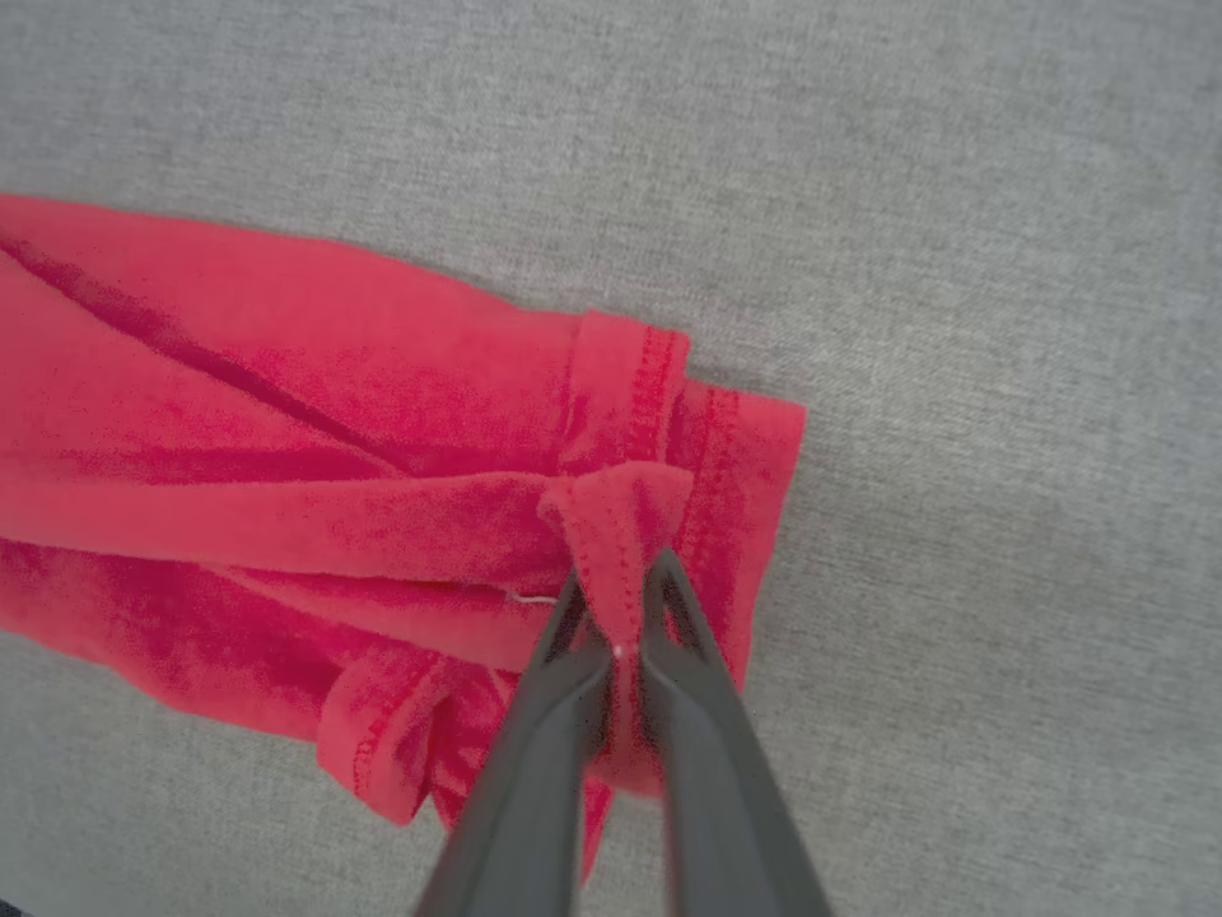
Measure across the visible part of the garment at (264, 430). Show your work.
Physical size ≈ 10.5 cm
Endpoints: (191, 712), (314, 240)
Size in pixels = √((314 - 191)² + (712 - 240)²) = 488 px
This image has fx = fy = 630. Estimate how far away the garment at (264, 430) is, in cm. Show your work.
Depth = focal length · physical size / size in pixels = 630 · 10.5 / 488 = 13.6 cm
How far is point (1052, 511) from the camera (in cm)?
12.5
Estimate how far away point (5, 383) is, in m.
0.13
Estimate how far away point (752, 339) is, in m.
0.13
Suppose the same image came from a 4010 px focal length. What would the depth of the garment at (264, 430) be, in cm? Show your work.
Depth = focal length · physical size / size in pixels = 4010 · 10.5 / 488 = 86.3 cm
